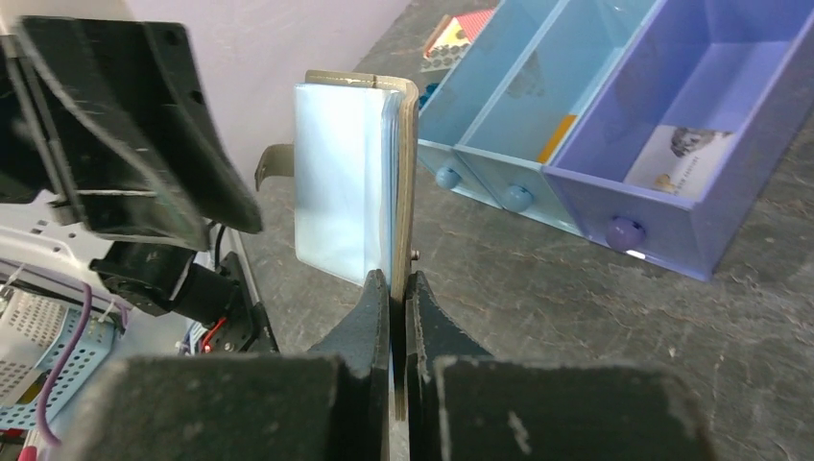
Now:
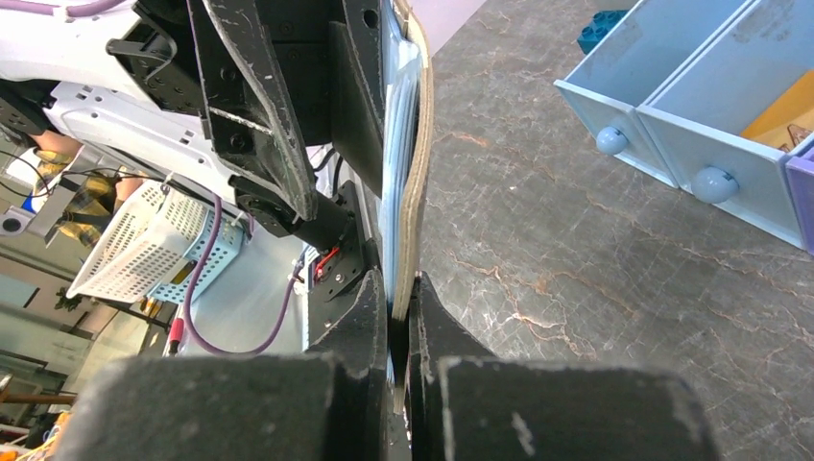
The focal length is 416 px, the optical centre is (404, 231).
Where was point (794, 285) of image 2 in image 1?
[582, 263]
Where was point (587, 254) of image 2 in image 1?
[447, 273]
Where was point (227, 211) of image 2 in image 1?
[92, 307]
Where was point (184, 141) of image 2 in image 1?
[36, 231]
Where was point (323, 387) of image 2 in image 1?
on the gripper
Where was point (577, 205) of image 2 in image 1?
[434, 235]
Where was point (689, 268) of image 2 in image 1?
[518, 267]
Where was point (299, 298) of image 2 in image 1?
hidden
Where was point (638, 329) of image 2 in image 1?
[491, 324]
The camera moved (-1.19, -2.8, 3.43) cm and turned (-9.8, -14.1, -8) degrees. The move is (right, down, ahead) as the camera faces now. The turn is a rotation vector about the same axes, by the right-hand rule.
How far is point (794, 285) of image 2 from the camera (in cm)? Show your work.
In image 1: (582, 263)
Lens distortion: small
Without the rotation = (582, 263) rotated by (9.8, 14.1, 8) degrees = (717, 227)
Disparity in x = 717 - 794 = -77 px
Pixels from centre = 717 - 404 = 313 px
Depth = (focal length * move right - pixels from centre * move ahead) / disparity = (416 * (-1.19) - 313 * 3.43) / (-77) = (-495.04 - 1073.59) / (-77) = -1568.63 / (-77) = 20.4 cm
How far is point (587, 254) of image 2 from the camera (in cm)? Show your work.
In image 1: (447, 273)
Lens distortion: small
Without the rotation = (447, 273) rotated by (9.8, 14.1, 8) degrees = (553, 215)
Disparity in y = 215 - 254 = -39 px
Pixels from centre = 215 - 231 = -16 px
Depth = (focal length * move down - pixels from centre * move ahead) / disparity = (416 * (-2.8) - (-16) * 3.43) / (-39) = (-1164.8 - (-54.88)) / (-39) = -1109.92 / (-39) = 28.5 cm
